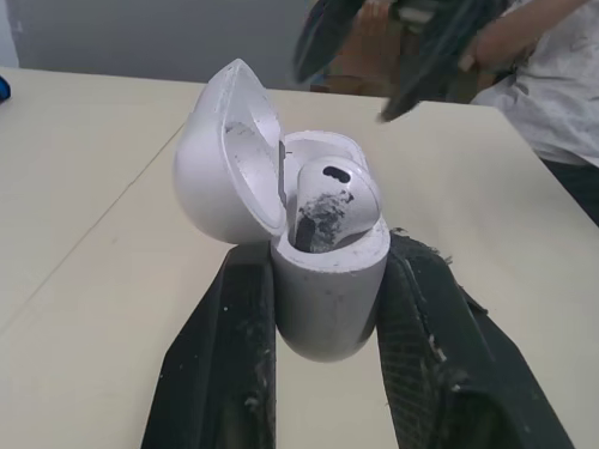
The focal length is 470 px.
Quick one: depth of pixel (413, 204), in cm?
about 39.6 centimeters
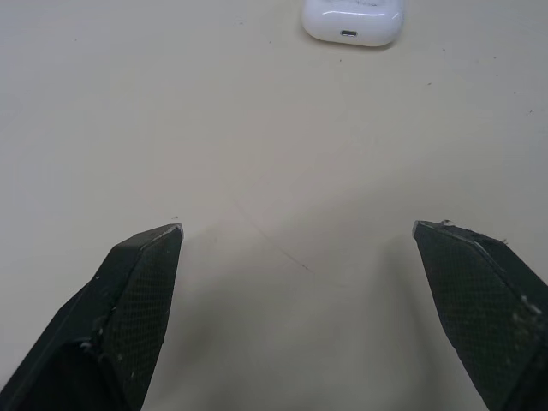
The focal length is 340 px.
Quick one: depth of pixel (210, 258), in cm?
about 11.3 centimeters
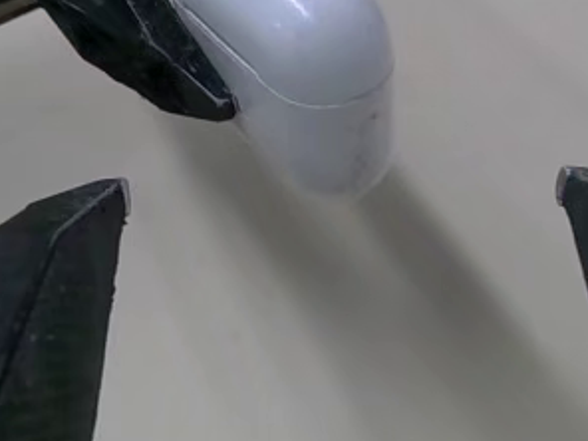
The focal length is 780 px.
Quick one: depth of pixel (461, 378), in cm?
about 23.0 centimeters
